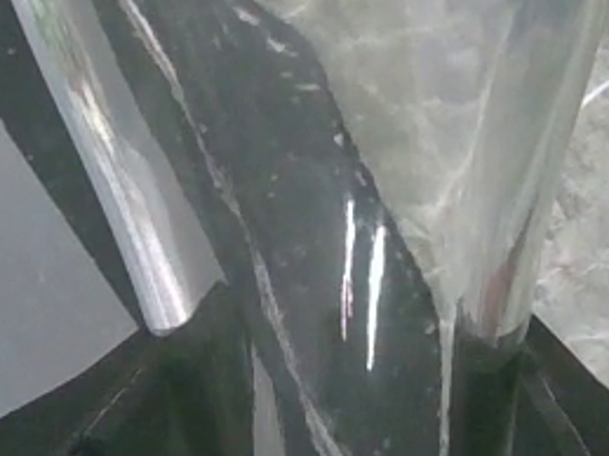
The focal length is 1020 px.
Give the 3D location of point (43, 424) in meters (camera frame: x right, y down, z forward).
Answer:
(-0.024, 0.018, 0.097)

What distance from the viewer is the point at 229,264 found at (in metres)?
0.132

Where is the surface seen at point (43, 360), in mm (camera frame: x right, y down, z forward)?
(-108, 55, 441)

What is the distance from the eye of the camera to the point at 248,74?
0.132 m

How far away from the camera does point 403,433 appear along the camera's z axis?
0.119 meters

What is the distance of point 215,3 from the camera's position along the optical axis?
0.134m

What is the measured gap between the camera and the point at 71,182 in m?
0.403

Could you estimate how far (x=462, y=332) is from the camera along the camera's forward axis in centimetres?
11.5

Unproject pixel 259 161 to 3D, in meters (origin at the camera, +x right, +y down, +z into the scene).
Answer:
(-0.005, -0.009, 0.130)

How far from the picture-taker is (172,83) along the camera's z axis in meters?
0.135

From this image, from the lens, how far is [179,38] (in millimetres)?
134

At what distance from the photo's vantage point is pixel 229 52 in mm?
132
